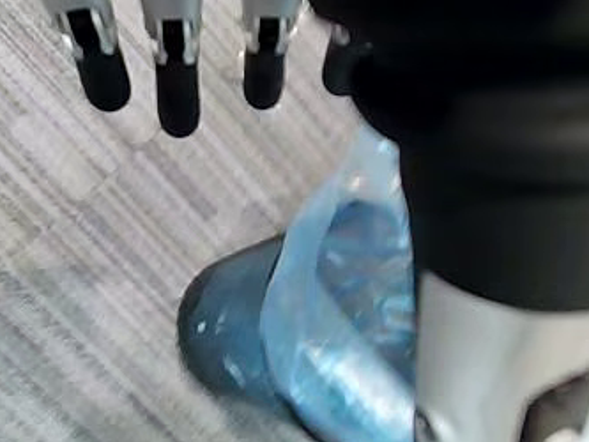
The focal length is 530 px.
State how much farther from the camera the surface at (147, 303) is than the surface at (421, 319). [cm]

about 51.2 cm

State how much farther from the camera the surface at (112, 122) is than the surface at (358, 368). [cm]

about 29.0 cm

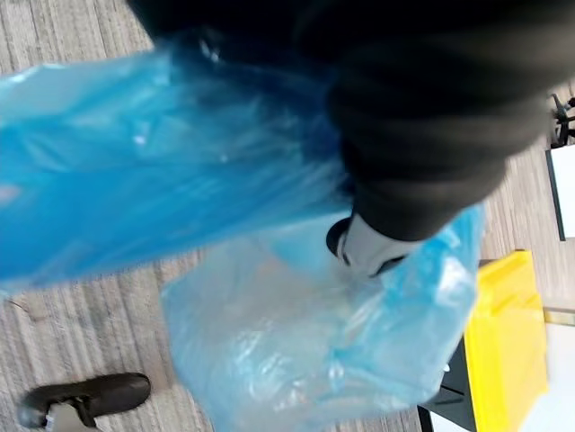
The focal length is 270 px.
State how much farther from the camera the surface at (405, 364) is than the surface at (255, 124). [cm]

about 7.1 cm

State how much farther from the camera the surface at (101, 333) is than the surface at (252, 97). [cm]

about 38.7 cm

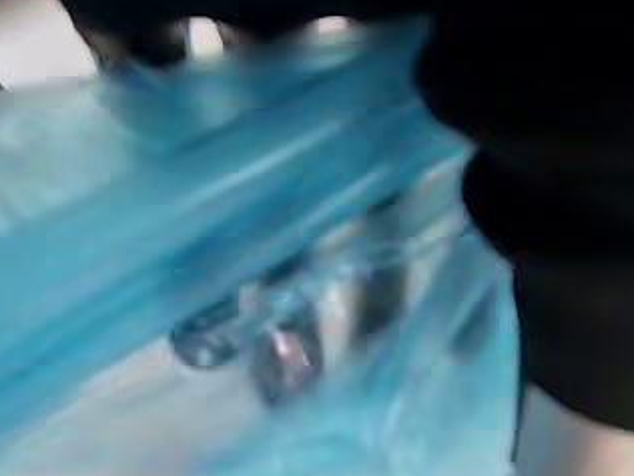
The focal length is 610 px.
State how much farther from the camera the surface at (414, 472) is than the surface at (181, 248). [cm]

about 5.5 cm

State how much farther from the camera the surface at (225, 368) is than the surface at (5, 254). [cm]

about 2.5 cm

